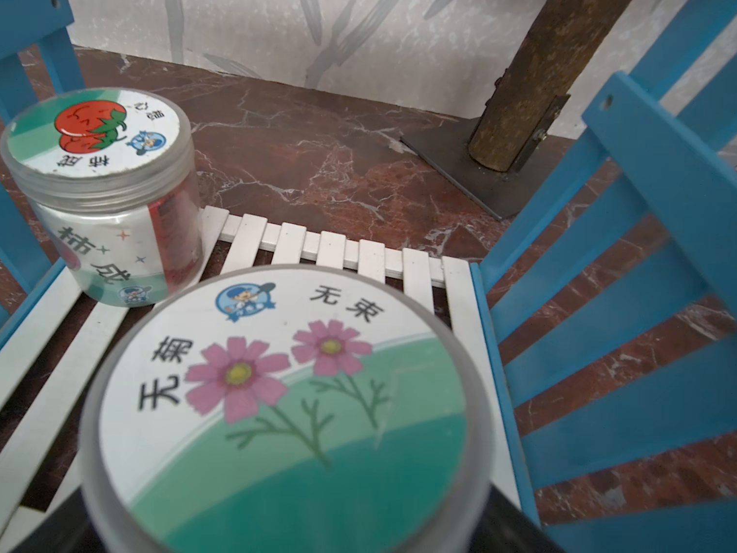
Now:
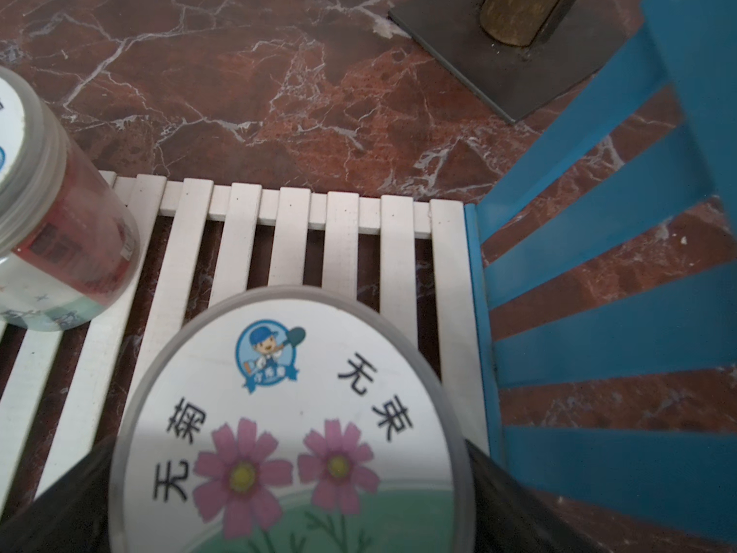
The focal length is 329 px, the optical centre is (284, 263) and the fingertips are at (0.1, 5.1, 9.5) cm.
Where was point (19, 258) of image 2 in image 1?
[148, 214]
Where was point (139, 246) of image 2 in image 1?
[202, 257]
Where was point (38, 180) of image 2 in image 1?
[182, 160]
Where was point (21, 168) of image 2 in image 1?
[175, 148]
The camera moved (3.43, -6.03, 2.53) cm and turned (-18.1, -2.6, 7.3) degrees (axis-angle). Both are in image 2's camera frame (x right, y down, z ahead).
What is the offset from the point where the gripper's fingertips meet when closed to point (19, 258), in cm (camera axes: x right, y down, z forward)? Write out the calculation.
In image 1: (148, 214)
Lens distortion: small
Without the rotation = (148, 214) rotated by (18.1, 2.6, -7.3) degrees = (141, 120)
Parallax in y = 120 - 258 = -138 px
Pixels from centre = 120 - 263 = -143 px
Depth = (focal length × move down - pixels from centre × move ahead) / parallax = (329 × (-6.03) - (-143) × 2.53) / (-138) = (-1983.87 - (-361.79)) / (-138) = -1622.08 / (-138) = 11.8 cm
Right of the camera = (x - centre x) × depth / focal length = (19 - 284) × 11.8 / 329 = -9.5 cm
Down from the camera = (y - centre y) × depth / focal length = (258 - 263) × 11.8 / 329 = -0.2 cm
From the fingertips = (right, down, depth) - fingertips = (-9.5, -0.2, 11.8) - (0.1, 5.1, 9.5) = (-9.6, -5.3, 2.3) cm
Would the fingertips close on that exact spot? no
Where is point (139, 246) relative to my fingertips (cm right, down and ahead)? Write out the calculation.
In image 1: (202, 257)
Lens distortion: small
Without the rotation = (202, 257) rotated by (18.1, 2.6, -7.3) degrees = (207, 160)
Parallax in y = 160 - 246 = -86 px
Pixels from centre = 160 - 263 = -103 px
Depth = (focal length × move down - pixels from centre × move ahead) / parallax = (329 × (-6.03) - (-103) × 2.53) / (-86) = (-1983.87 - (-260.59)) / (-86) = -1723.28 / (-86) = 20.0 cm
Right of the camera = (x - centre x) × depth / focal length = (139 - 284) × 20.0 / 329 = -8.8 cm
Down from the camera = (y - centre y) × depth / focal length = (246 - 263) × 20.0 / 329 = -1.0 cm
From the fingertips = (right, down, depth) - fingertips = (-8.8, -1.0, 20.0) - (0.1, 5.1, 9.5) = (-8.9, -6.1, 10.5) cm
Would the fingertips close on that exact spot? no
